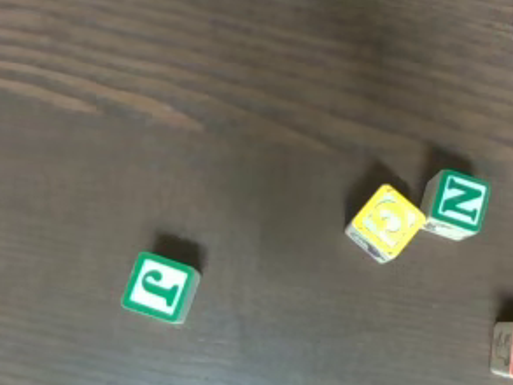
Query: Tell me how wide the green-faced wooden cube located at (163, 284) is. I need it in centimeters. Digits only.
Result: 3.3
